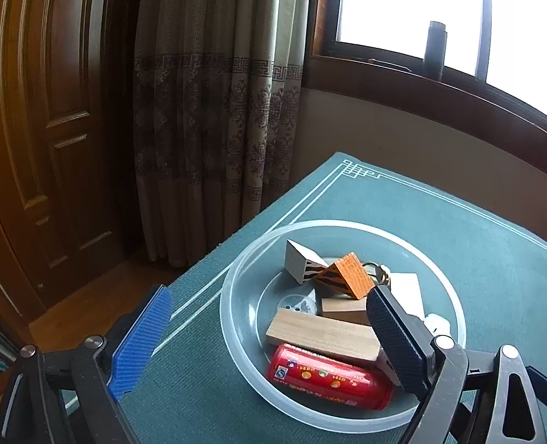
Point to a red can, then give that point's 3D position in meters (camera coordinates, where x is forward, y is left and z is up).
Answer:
(327, 379), at (0.151, -0.037, -0.106)

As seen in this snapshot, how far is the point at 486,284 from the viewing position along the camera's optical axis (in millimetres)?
264

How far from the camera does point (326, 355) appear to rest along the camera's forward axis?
17.5cm

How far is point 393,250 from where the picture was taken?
0.906ft

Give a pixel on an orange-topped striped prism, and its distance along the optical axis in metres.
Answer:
(346, 276), 0.229 metres

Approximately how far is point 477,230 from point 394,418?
1.287 feet

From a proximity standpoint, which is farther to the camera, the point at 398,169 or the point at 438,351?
the point at 398,169

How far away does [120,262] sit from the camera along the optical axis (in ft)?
3.763

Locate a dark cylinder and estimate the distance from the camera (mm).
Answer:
[436, 49], 518 mm

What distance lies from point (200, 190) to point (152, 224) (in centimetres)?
29.9

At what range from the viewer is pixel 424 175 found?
67.5 centimetres

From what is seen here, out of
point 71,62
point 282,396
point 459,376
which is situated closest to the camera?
point 459,376

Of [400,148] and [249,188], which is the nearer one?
[400,148]

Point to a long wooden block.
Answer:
(323,334)

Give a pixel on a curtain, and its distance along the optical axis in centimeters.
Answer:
[216,86], 72.8 centimeters

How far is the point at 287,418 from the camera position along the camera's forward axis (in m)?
0.150

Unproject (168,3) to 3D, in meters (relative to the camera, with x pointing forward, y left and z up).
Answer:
(0.555, 0.323, 0.676)

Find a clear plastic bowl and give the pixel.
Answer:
(244, 278)

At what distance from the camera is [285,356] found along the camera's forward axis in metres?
0.164

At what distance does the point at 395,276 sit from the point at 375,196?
214 millimetres

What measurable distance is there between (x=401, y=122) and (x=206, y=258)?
2.173 feet

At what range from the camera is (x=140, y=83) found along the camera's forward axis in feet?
2.332

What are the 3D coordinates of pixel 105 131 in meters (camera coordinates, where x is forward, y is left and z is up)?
(0.835, 0.660, 0.353)
